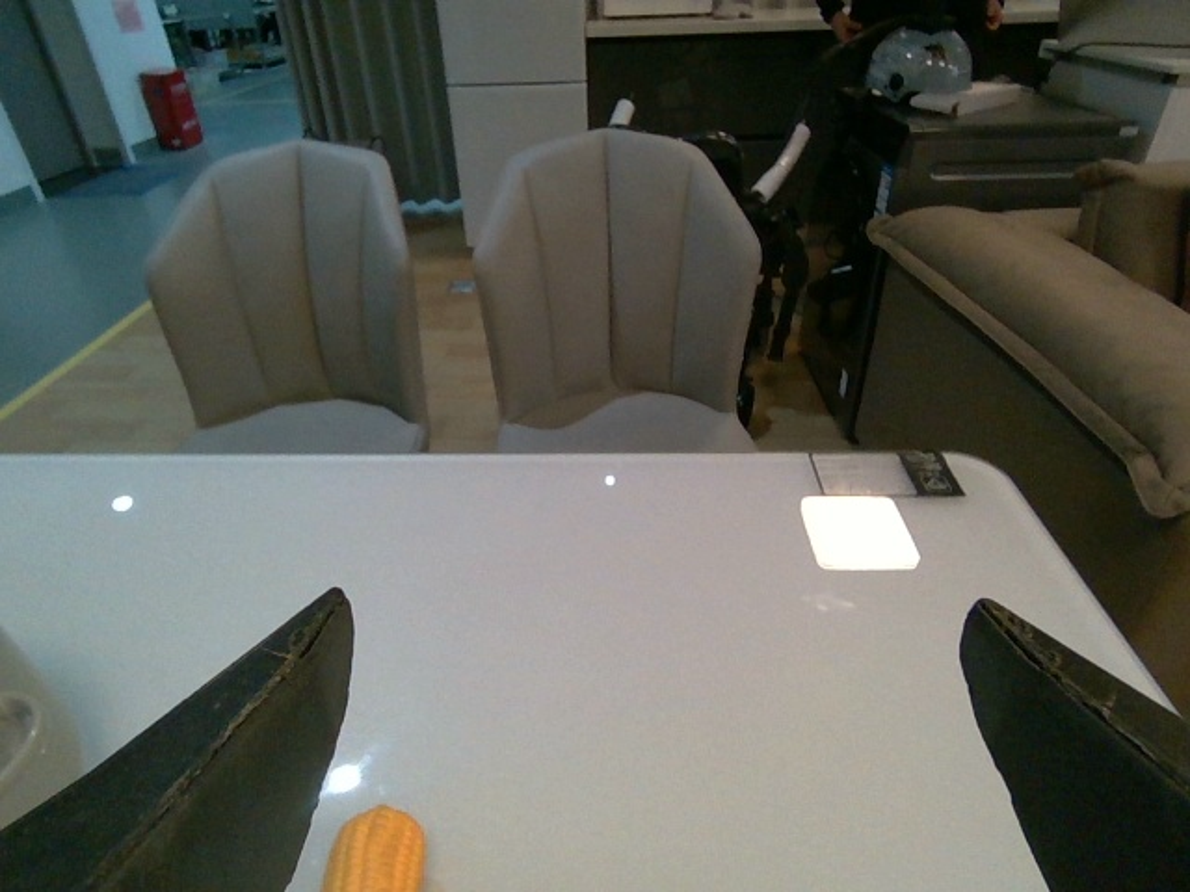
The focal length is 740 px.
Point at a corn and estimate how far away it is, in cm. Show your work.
Pixel: (376, 853)
Edges: (333, 848), (424, 848)
Span in the image = 424 - 333 = 91 px
Real span ≈ 4.5 cm
Distance from the camera = focal length * real span / span in the image = 740 * 4.5 / 91 = 36.6 cm
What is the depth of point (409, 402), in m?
1.323
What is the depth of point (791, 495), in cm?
72.6
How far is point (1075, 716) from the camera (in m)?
0.079
